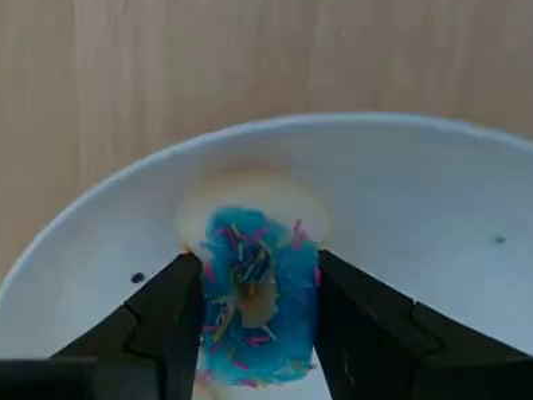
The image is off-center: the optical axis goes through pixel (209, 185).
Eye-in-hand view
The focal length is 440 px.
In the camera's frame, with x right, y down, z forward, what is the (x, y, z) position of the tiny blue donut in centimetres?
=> (1.1, 1.8, 9.4)
